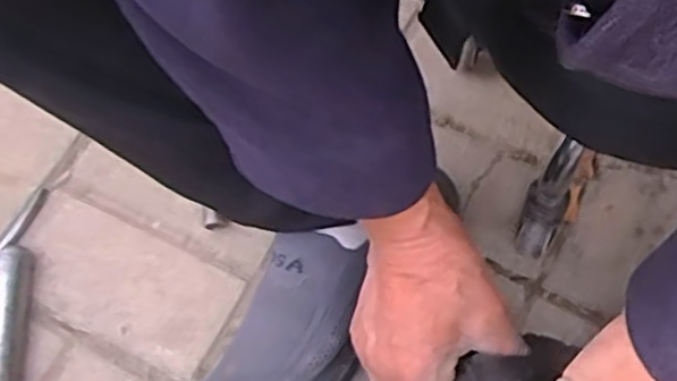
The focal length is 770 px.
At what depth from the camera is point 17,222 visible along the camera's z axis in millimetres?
675

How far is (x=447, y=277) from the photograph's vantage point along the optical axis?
41.6 cm

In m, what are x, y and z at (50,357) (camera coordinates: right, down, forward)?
(-0.220, 0.131, 0.627)

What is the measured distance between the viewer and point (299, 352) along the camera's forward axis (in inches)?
20.07

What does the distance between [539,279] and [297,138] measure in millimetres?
337

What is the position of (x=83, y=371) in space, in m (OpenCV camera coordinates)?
(-0.194, 0.141, 0.621)

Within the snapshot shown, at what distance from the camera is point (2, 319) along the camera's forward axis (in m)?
0.622

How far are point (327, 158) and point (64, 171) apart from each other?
0.414 metres

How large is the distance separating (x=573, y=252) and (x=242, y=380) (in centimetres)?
28.9

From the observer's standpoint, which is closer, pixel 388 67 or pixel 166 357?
pixel 388 67

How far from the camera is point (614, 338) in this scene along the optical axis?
0.327 metres

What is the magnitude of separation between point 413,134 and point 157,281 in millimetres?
349

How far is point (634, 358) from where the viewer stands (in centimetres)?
31.6

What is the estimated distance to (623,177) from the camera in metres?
0.636

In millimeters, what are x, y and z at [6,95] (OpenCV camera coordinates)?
(-289, -82, 734)

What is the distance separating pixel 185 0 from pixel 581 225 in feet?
1.423

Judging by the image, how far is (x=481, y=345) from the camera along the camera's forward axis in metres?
0.429

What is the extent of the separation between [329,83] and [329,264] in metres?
0.224

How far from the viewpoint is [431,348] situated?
16.20 inches
